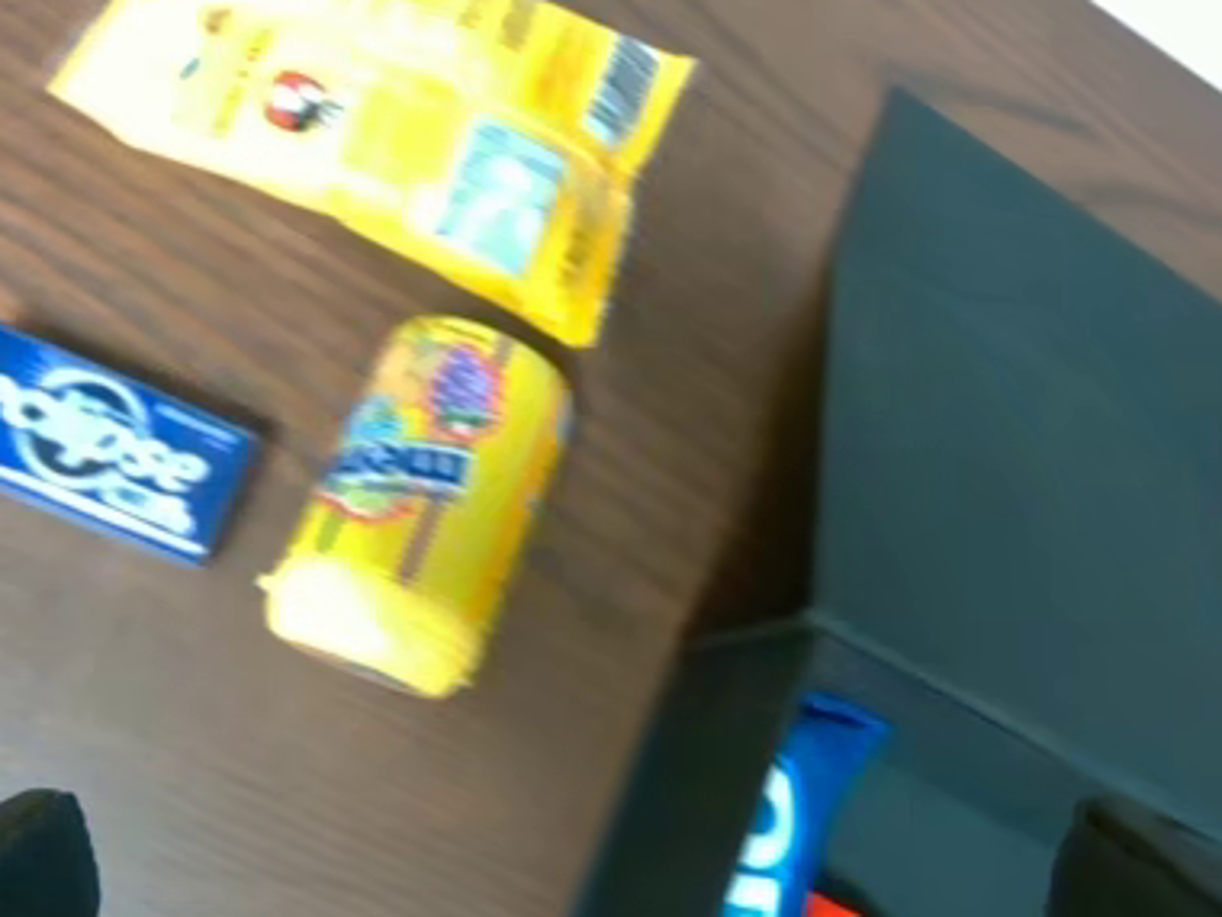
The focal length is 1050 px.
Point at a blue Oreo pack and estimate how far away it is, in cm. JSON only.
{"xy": [36, 419], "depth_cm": 26.5}
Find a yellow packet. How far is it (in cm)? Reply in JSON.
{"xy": [310, 56], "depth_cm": 30.5}
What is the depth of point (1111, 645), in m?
0.314
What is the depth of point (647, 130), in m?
0.345
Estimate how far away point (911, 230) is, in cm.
39.8
